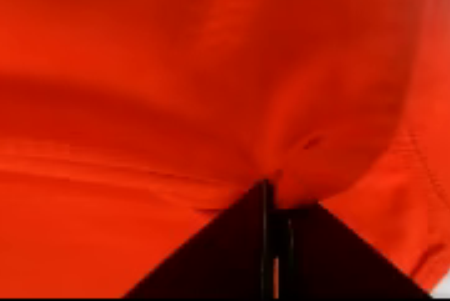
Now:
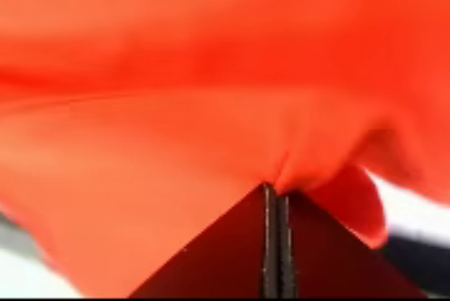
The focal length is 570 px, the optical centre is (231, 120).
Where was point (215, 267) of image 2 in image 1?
on the gripper
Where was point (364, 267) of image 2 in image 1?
on the gripper
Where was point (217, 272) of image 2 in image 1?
on the gripper
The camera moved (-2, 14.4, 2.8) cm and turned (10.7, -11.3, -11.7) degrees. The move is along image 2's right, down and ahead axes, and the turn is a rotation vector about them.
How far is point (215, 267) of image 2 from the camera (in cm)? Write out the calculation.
In image 1: it moves with the camera, so can't triangulate
Depth by eye ≈ 11.3 cm
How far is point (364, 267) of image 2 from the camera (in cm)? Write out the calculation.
In image 1: it moves with the camera, so can't triangulate
Depth by eye ≈ 11.5 cm
